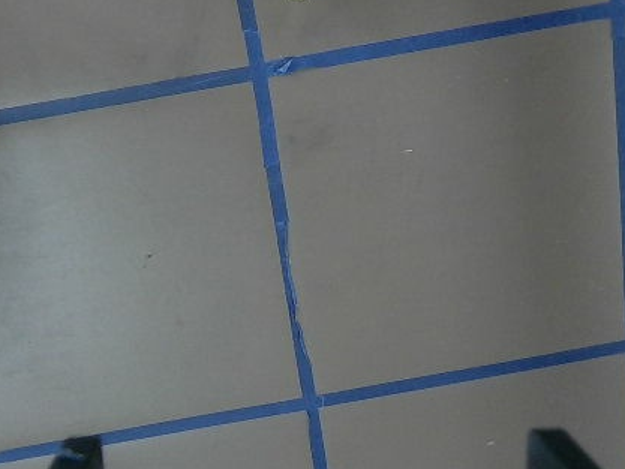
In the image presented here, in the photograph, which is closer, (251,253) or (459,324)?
(251,253)

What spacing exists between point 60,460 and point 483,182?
39.1 centimetres

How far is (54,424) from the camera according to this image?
1.616 feet

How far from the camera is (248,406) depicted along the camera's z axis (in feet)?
1.661

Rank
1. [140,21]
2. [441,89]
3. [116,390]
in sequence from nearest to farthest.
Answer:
[140,21] → [441,89] → [116,390]

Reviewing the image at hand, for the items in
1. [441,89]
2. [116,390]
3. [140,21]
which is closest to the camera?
[140,21]

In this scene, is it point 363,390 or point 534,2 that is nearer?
point 534,2

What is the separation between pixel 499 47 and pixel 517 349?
0.215 m

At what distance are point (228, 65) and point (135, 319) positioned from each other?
0.186m

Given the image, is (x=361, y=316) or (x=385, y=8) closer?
(x=385, y=8)

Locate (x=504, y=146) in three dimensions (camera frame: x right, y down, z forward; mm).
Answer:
(128, -59, 474)

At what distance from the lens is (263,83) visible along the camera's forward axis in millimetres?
443

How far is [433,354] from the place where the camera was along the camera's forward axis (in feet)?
1.678

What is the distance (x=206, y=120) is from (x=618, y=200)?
287 millimetres

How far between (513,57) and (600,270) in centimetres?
16.5

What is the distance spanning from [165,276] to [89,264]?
0.052 m

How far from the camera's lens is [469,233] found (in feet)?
1.603

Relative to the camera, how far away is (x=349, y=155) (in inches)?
18.24

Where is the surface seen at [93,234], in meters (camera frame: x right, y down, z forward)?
(-0.147, 0.000, 0.458)

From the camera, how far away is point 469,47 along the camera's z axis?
453 mm

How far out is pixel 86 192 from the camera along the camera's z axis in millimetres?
449

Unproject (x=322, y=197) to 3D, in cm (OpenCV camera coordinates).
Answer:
(0.7, -2.5, 46.9)

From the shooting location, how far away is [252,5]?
0.429 metres
